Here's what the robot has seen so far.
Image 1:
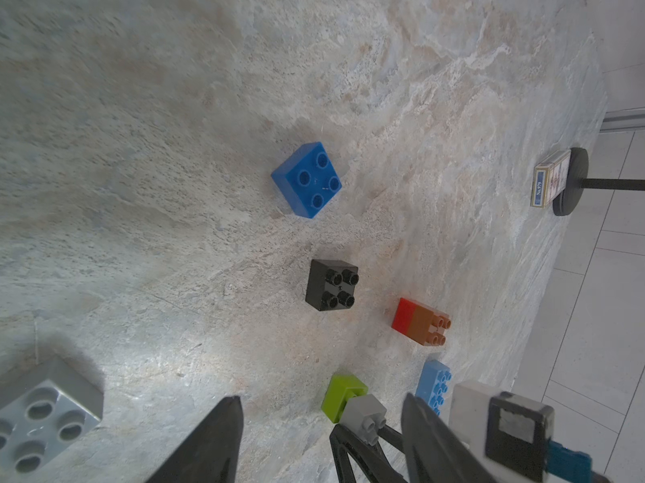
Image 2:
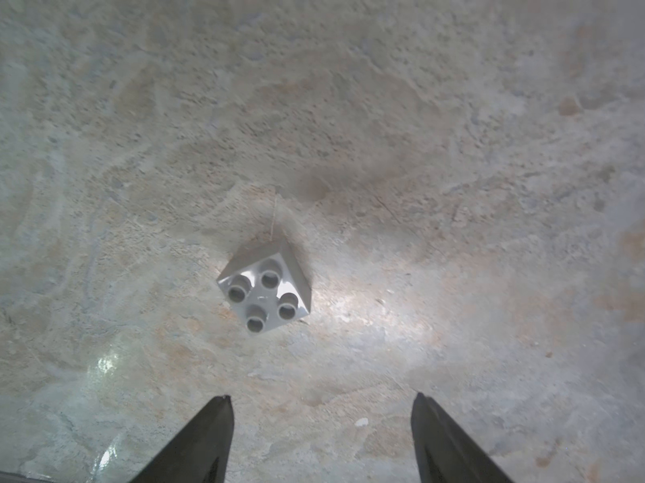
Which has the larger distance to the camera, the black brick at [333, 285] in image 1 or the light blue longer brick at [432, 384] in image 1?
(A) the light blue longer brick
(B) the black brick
(A) the light blue longer brick
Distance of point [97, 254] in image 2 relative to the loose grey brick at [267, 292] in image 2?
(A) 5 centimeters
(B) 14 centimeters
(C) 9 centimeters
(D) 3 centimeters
(C) 9 centimeters
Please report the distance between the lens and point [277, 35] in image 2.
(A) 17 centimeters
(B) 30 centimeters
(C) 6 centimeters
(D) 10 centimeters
(D) 10 centimeters
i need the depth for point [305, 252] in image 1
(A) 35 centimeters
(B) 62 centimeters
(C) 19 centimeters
(C) 19 centimeters
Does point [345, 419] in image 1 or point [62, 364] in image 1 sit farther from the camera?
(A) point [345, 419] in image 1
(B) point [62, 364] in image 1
(A) point [345, 419] in image 1
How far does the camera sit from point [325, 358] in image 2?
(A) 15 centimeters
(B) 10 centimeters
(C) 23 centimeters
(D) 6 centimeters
(A) 15 centimeters
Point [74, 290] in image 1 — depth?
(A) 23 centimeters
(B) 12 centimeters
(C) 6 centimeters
(B) 12 centimeters
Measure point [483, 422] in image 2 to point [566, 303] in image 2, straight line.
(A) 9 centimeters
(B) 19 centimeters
(A) 9 centimeters
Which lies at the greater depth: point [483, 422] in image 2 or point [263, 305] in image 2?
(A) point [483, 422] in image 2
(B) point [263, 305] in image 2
(A) point [483, 422] in image 2
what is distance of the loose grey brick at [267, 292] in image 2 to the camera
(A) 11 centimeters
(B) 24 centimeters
(A) 11 centimeters
